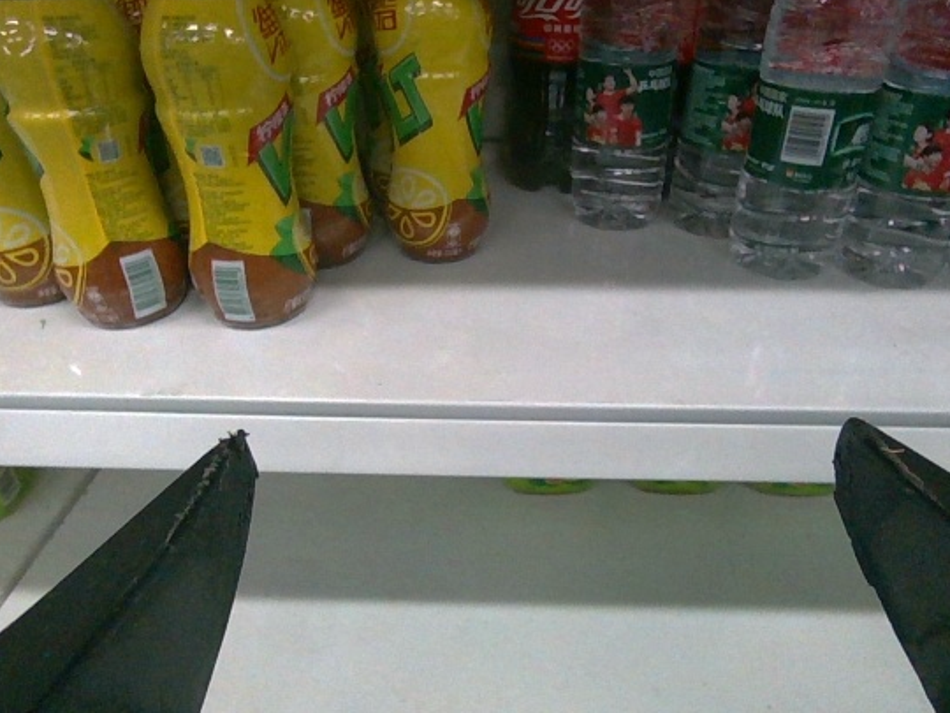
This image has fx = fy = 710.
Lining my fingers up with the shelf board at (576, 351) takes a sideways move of 1.8 in to the right.
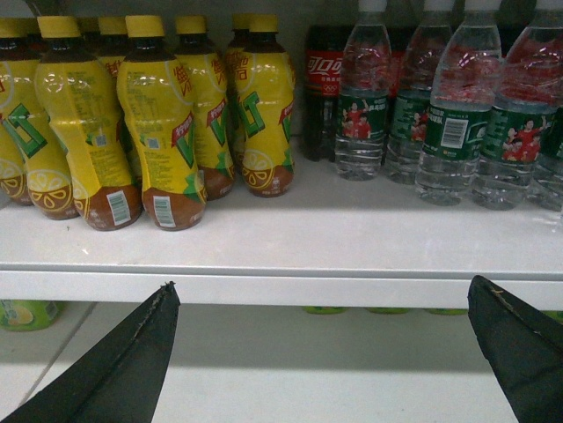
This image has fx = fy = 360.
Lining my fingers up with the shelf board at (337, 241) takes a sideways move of 1.7 in to the right.
